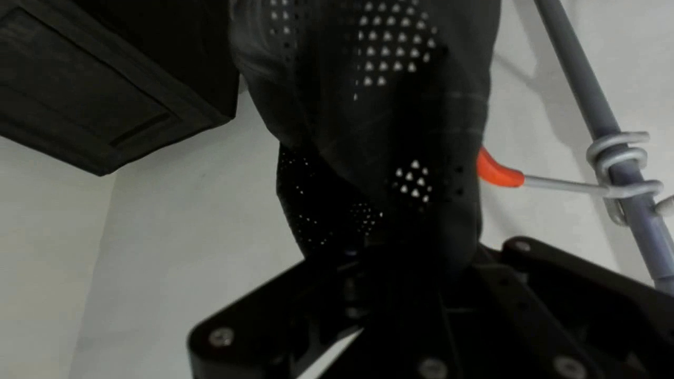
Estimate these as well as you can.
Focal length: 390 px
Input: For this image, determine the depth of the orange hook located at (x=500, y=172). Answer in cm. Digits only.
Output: 27.2
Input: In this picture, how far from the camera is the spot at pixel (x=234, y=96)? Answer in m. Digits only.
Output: 0.861
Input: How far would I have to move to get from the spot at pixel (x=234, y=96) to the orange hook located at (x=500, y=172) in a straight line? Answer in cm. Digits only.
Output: 71.2
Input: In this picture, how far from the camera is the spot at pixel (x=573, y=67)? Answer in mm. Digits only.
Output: 468
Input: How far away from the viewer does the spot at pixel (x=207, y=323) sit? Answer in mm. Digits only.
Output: 90
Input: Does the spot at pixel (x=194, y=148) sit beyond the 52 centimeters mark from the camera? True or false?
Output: True.
